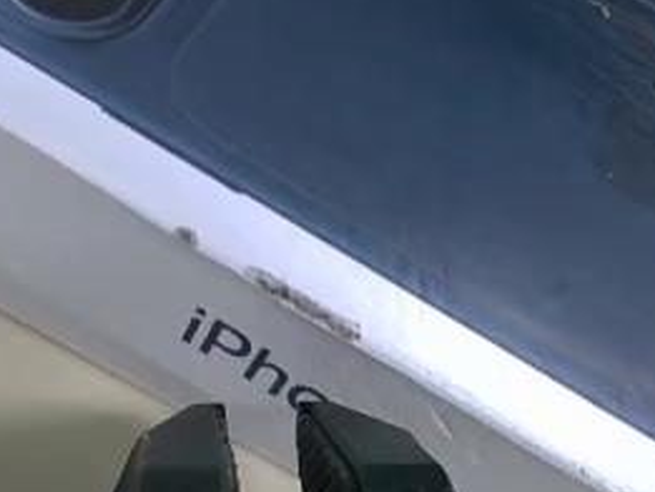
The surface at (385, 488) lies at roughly 7.4 cm from the camera.
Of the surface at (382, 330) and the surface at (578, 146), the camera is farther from the surface at (578, 146).
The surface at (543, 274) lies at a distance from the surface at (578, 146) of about 2.1 cm.
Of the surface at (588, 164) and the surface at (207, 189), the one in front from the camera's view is the surface at (207, 189).
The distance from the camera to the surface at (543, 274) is 10.9 cm.
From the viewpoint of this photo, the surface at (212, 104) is 10.3 cm away.
